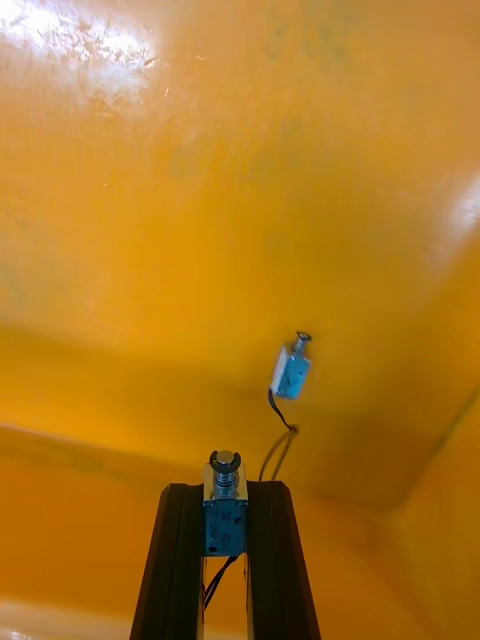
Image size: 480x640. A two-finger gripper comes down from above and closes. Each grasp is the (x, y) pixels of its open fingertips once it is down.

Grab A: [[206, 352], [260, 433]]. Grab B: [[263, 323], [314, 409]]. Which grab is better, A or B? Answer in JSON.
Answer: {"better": "B", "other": "misses"}

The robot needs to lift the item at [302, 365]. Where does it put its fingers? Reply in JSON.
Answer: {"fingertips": [[250, 361], [327, 371]]}

